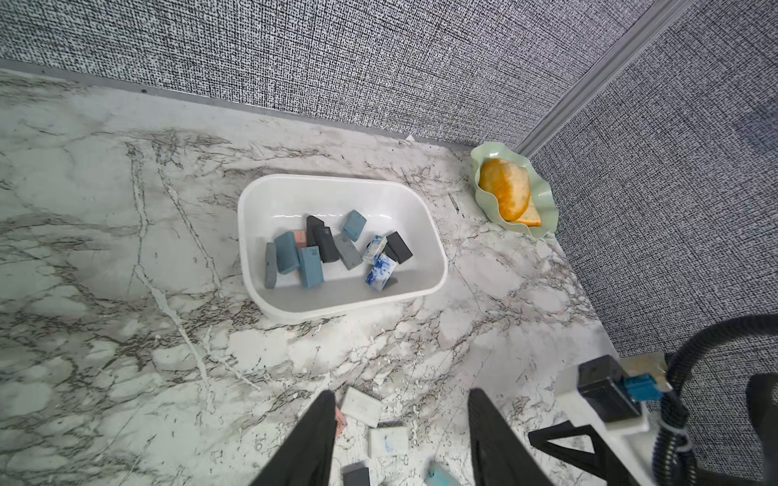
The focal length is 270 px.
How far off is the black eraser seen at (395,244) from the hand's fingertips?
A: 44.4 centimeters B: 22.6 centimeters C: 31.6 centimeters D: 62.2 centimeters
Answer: C
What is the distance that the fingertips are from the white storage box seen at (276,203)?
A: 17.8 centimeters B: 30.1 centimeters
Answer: B
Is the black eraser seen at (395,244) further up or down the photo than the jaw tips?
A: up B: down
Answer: A
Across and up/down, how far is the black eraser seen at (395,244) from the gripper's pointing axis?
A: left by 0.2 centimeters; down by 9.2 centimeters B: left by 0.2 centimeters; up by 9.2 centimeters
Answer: A
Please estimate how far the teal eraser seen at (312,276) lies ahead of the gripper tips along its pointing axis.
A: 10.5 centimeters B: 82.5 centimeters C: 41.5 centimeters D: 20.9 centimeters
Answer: D
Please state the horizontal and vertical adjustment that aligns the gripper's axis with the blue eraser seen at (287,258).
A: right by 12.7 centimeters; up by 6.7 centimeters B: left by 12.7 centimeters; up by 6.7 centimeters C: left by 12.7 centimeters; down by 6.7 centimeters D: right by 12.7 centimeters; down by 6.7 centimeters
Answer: C
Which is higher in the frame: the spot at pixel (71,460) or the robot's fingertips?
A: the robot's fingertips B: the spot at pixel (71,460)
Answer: A
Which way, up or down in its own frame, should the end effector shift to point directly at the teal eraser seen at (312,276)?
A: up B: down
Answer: B
